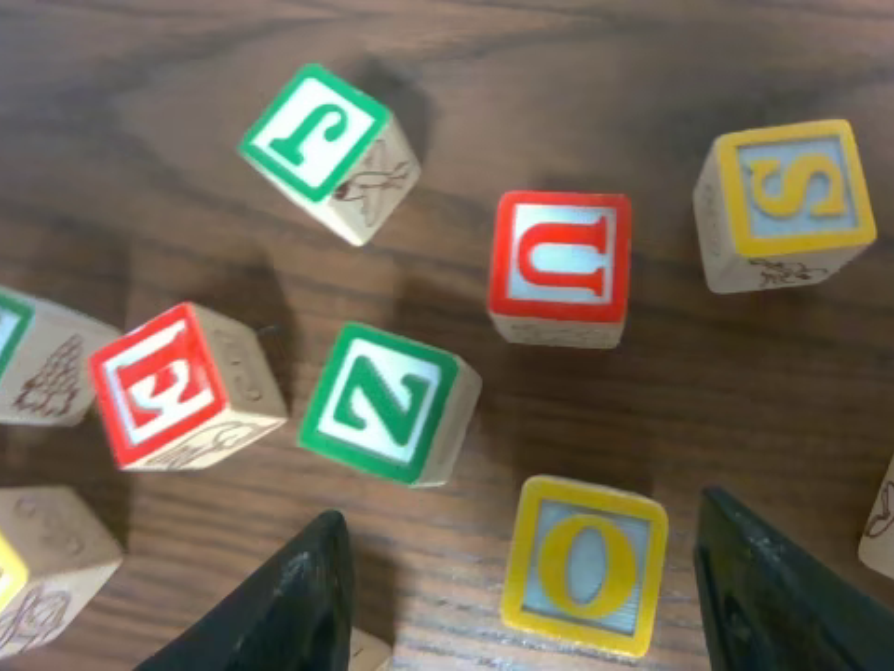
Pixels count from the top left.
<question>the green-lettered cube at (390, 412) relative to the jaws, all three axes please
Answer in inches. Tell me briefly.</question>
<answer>It's 1.0 inches to the left, 0.0 inches up and 1.6 inches forward.</answer>
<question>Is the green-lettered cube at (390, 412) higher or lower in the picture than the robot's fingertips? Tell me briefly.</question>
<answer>The green-lettered cube at (390, 412) is higher in the picture.</answer>
